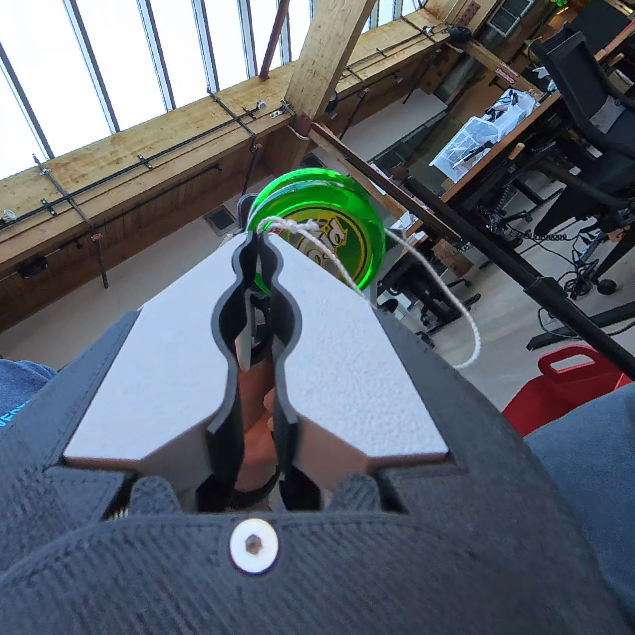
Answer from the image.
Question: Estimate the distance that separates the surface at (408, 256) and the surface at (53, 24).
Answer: Around 4197 mm.

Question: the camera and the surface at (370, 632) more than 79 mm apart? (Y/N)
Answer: N.

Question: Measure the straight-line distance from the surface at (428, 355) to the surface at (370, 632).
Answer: roughly 50 mm

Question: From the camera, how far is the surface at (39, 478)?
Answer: About 59 mm.

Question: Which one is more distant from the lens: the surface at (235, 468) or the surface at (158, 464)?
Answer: The surface at (235, 468) is further away.

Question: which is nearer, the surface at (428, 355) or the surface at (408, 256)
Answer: The surface at (428, 355) is in front.

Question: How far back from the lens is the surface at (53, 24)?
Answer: It's roughly 3381 mm from the lens.

